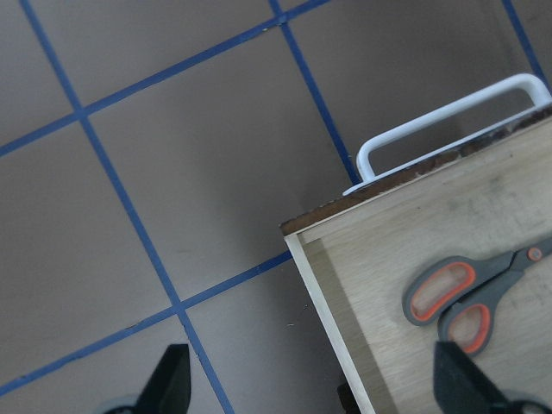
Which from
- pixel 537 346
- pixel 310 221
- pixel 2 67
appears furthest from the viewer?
pixel 2 67

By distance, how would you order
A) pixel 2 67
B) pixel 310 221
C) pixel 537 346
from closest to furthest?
pixel 310 221, pixel 537 346, pixel 2 67

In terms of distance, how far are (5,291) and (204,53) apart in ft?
1.125

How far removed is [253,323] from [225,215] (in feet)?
0.417

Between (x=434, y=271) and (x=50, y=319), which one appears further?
(x=50, y=319)

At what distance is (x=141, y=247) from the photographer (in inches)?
17.48

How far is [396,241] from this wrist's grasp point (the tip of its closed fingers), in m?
0.211

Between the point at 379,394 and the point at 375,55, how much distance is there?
0.347m

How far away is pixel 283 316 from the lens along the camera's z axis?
0.453 m

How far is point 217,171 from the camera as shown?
0.444 metres

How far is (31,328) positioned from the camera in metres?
0.443

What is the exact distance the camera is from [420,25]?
44.8 centimetres

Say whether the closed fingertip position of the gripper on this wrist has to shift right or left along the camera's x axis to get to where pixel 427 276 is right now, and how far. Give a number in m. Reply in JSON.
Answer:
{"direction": "right", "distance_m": 0.113}

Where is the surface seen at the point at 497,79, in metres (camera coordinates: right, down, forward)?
(0.248, -0.144, 0.454)

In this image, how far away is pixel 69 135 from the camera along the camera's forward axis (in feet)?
1.434

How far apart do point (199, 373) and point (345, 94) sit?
13.96 inches

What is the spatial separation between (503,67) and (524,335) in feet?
0.969

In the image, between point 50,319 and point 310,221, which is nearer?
point 310,221

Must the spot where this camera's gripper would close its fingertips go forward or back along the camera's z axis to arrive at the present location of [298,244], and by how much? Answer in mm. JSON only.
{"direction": "forward", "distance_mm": 138}

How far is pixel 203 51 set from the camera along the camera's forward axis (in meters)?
0.439

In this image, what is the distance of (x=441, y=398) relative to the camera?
140 mm

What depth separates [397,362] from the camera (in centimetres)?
33.9

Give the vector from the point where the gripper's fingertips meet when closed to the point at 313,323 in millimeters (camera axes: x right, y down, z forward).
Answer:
(27, 75, 294)

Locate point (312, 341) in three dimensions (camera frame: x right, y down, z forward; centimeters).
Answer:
(3.7, 15.4, 45.5)

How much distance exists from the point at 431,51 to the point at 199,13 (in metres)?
0.262

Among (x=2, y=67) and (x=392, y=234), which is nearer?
(x=392, y=234)

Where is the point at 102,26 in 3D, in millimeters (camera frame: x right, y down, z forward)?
(-194, -197, 435)
